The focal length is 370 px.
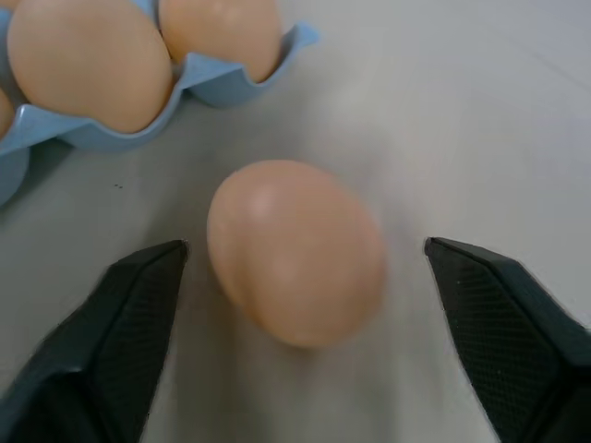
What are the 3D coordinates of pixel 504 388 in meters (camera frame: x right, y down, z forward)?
(0.040, 0.031, 0.067)

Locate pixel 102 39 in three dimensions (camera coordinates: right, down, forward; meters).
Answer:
(-0.049, -0.048, 0.095)

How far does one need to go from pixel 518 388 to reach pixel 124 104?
116mm

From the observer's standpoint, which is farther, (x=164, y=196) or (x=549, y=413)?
(x=164, y=196)

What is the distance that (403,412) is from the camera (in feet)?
0.306

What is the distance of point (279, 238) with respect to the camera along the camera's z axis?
0.087 metres

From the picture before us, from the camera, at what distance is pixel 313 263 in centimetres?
8.6

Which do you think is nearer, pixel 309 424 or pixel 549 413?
pixel 549 413

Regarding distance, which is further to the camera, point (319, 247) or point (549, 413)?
point (319, 247)

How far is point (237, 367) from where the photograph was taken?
0.094 m

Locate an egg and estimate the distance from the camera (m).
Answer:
[295, 249], 0.086 m

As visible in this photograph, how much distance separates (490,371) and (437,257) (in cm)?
3.0

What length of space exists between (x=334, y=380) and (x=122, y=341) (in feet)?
0.189

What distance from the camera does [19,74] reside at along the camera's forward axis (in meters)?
0.097

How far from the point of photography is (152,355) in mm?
73

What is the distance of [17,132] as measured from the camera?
0.303 feet

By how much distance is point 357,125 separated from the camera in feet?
0.491

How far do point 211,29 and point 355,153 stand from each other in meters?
0.066
